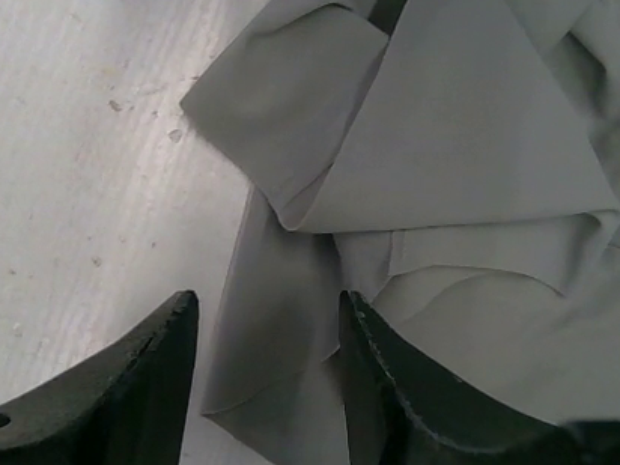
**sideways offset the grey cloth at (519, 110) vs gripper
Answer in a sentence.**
The TCP must translate sideways to align with the grey cloth at (519, 110), by 7.1 centimeters right.

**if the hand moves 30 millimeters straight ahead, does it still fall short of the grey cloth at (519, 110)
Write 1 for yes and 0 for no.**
1

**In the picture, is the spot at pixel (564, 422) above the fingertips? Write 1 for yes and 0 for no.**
0.

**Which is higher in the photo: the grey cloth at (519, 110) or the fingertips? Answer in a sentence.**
In the photo, the grey cloth at (519, 110) appears higher than the fingertips.

